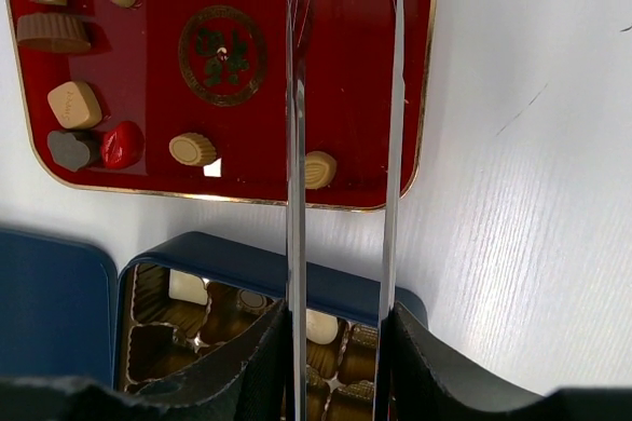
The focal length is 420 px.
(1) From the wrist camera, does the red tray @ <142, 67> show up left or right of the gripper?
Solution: Left
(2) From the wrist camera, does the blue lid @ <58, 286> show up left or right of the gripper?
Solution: Left
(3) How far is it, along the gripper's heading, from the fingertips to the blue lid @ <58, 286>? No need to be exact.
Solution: ~0.10 m
